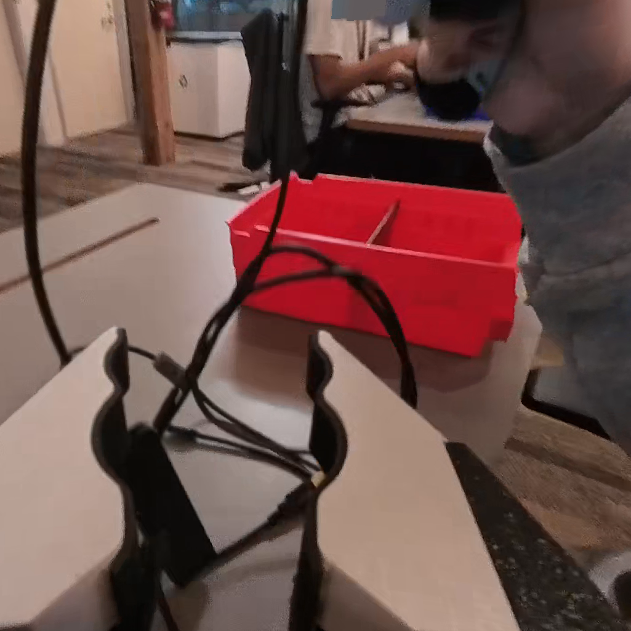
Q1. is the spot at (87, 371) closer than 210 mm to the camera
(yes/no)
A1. yes

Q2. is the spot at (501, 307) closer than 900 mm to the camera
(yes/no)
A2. yes

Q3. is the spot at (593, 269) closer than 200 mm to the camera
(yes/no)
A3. no

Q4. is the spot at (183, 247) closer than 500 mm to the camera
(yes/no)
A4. no

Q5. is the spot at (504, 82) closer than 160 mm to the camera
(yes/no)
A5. no

